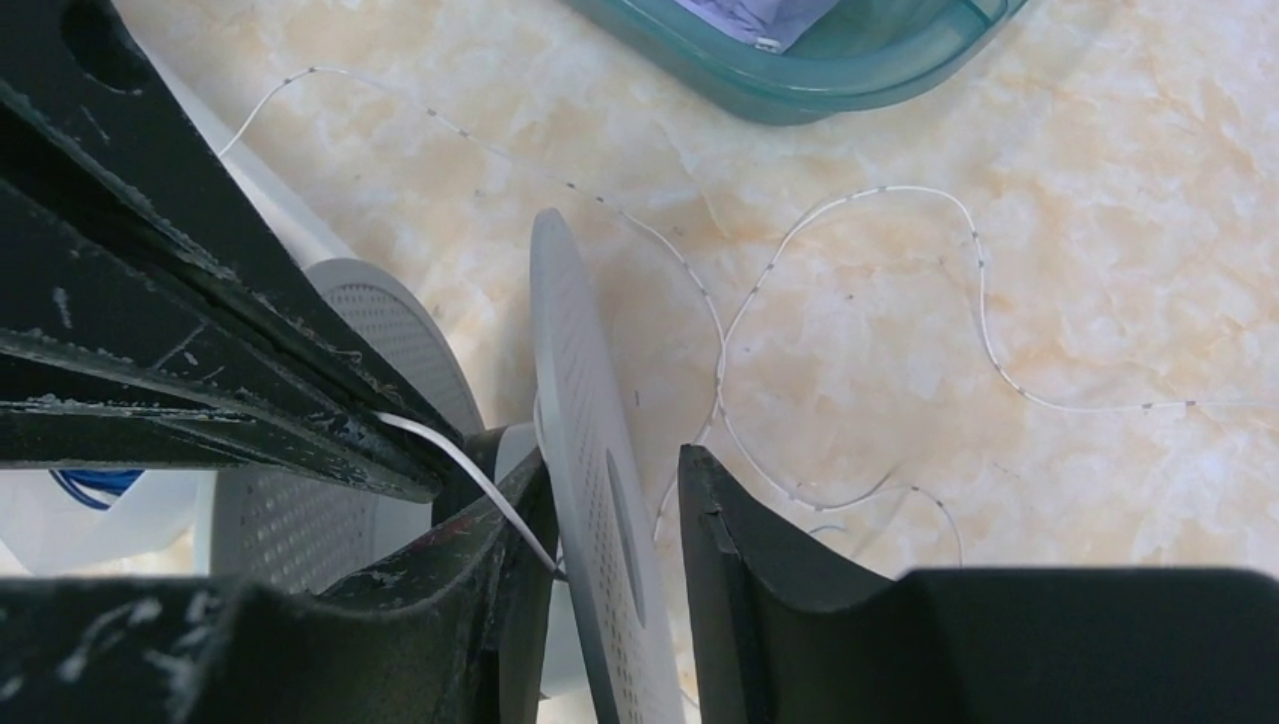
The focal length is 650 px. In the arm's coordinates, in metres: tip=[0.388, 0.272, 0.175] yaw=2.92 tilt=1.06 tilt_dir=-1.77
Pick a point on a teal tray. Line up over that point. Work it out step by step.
Teal tray: pixel (845, 83)
Spot straight below the gripper: (642, 474)
Gap right in the image ≈ 0.076 m
Gap up in the image ≈ 0.136 m
Image right, in the arm's axes = (cos(yaw), sin(yaw)) = (cos(2.92), sin(2.92)) = (-0.976, 0.220)
Image up, in the arm's axes = (-sin(yaw), cos(yaw)) = (-0.220, -0.976)
Move = gap right * image right + gap up * image up = 0.076 * (-0.976, 0.220) + 0.136 * (-0.220, -0.976) = (-0.104, -0.116) m
New position = tip + move = (0.388, 0.272) + (-0.104, -0.116) = (0.284, 0.156) m
Distance to move = sqrt((-0.104)^2 + (-0.116)^2) = 0.156 m
Already lined up (within 0.02 m)? 0.156 >= 0.02, so no
